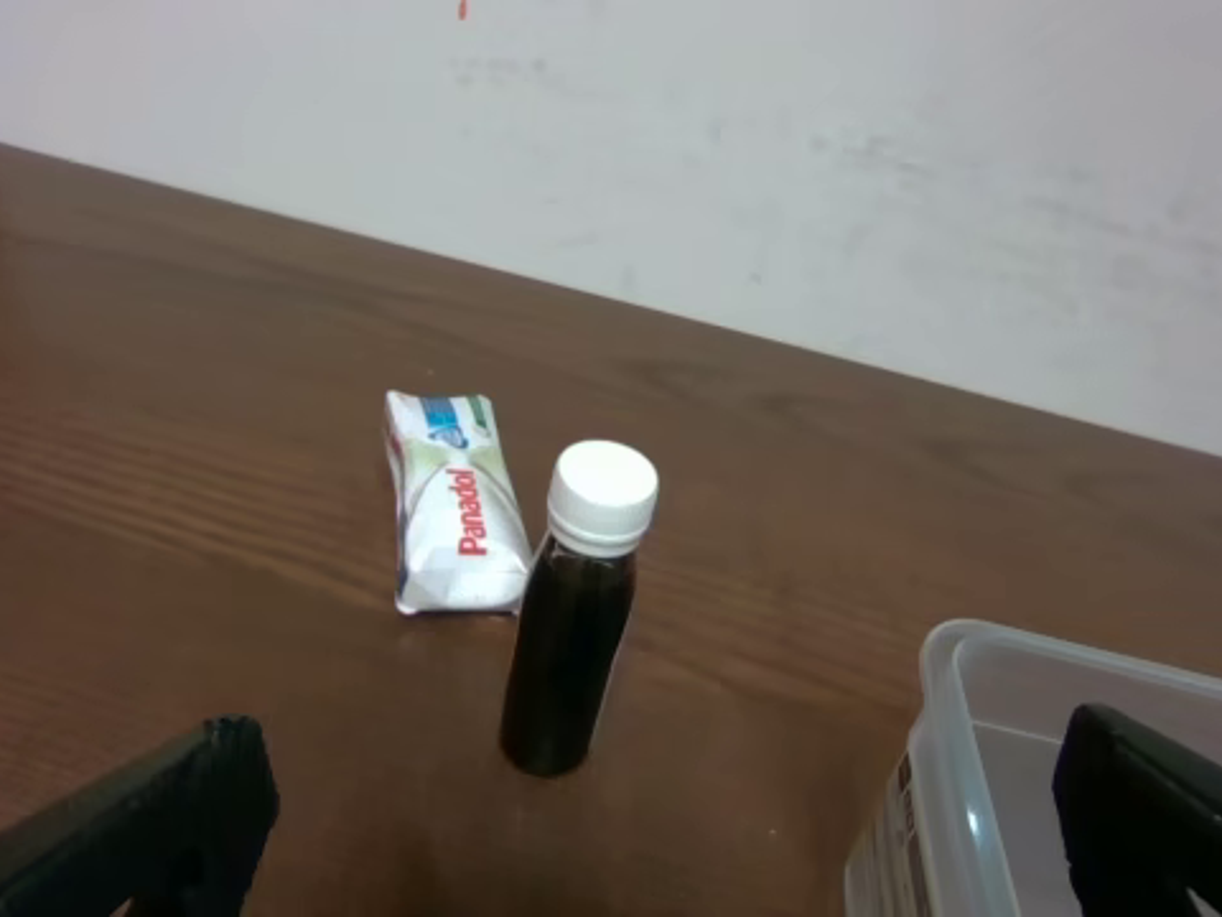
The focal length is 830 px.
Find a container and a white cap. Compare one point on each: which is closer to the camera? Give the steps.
Container: at (958, 854), depth ≈ 16.0 cm
White cap: at (602, 492), depth ≈ 22.2 cm
Comparison: 16.0 < 22.2
Answer: container
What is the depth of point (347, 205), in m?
0.594
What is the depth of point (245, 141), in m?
0.578
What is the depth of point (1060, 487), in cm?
52.1
